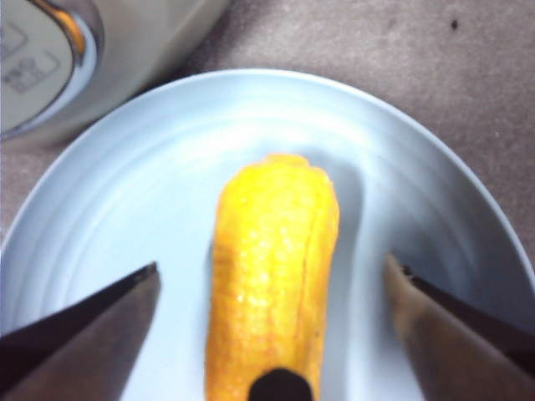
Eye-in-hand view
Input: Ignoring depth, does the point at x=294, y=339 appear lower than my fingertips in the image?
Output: yes
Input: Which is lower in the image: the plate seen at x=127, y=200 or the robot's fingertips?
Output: the robot's fingertips
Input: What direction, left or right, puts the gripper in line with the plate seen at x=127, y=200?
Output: left
